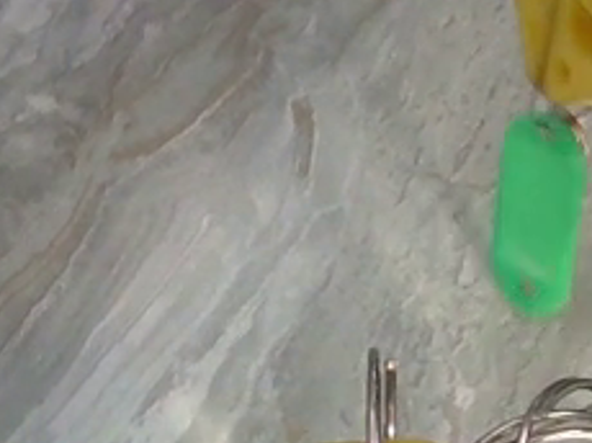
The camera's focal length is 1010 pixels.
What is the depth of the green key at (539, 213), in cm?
21.8
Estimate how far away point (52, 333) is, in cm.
23.6
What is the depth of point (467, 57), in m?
0.28
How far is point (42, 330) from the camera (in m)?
0.24
